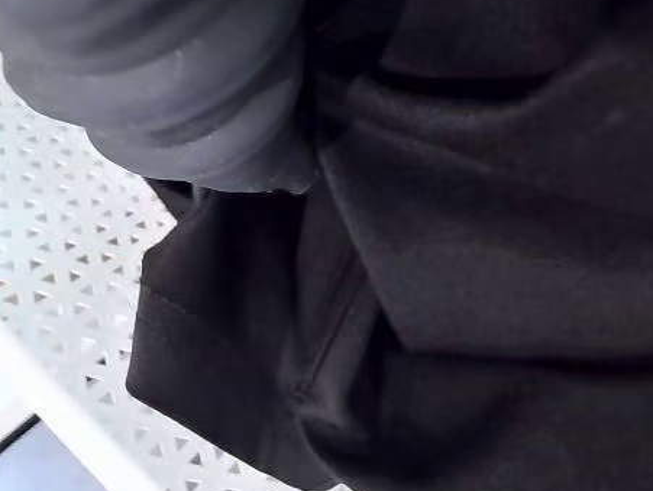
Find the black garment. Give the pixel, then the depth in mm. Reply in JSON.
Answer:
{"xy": [506, 310], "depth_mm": 73}

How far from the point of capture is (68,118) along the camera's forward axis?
0.188 ft

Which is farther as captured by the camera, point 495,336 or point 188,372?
point 188,372

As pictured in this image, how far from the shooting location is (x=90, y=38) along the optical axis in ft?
0.146

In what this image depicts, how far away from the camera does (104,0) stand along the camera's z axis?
0.041 m

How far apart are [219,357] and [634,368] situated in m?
0.083

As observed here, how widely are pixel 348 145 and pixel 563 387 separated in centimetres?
5.1

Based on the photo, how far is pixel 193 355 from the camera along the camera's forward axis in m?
0.106

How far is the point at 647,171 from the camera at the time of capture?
0.068 m

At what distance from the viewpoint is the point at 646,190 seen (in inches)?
2.68

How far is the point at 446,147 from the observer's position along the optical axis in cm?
7.5

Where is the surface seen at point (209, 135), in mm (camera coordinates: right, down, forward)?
(-17, -16, 63)

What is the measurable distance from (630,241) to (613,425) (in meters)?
0.026

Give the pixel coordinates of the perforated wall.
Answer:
(13, 267)

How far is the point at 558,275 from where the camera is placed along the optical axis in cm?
6.9

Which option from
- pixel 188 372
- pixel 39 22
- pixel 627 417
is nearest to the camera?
pixel 39 22

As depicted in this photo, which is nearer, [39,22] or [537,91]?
[39,22]

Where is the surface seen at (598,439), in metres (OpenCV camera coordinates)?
(0.038, 0.027, 0.066)
